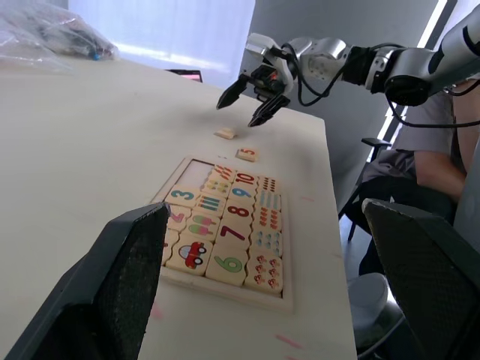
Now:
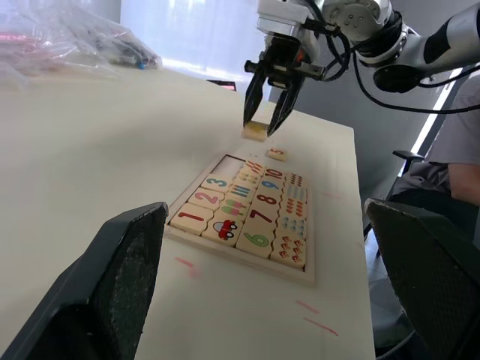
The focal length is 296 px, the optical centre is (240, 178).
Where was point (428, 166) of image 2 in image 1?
[395, 154]
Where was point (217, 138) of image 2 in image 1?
[181, 139]
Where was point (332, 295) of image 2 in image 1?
[314, 324]
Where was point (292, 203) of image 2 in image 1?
[265, 213]
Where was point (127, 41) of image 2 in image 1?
[77, 29]
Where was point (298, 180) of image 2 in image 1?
[271, 184]
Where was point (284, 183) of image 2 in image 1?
[256, 189]
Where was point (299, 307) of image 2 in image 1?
[279, 345]
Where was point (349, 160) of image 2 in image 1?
[322, 156]
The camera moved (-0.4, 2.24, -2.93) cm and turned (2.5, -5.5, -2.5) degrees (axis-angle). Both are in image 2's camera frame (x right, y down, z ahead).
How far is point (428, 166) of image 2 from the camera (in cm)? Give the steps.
Match in image 1: (395, 154)
Lens distortion: small
Corrected for the turn = (395, 154) rotated by (-2.5, 5.5, 2.5) degrees = (434, 174)
Shift in y = 174 - 166 = 8 px, too small to triangulate
Depth: about 98.6 cm
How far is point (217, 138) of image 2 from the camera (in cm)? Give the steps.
Match in image 1: (181, 139)
Lens distortion: small
Corrected for the turn = (181, 139) rotated by (-2.5, 5.5, 2.5) degrees = (212, 151)
Shift in y = 151 - 138 = 13 px
Pixels from centre = 151 - 178 = -27 px
Depth = (focal length * move down - pixels from centre * move ahead) / shift = (296 * 2.24 - (-27) * (-2.93)) / 13 = (663.04 - 79.11) / 13 = 583.93 / 13 = 44.9 cm
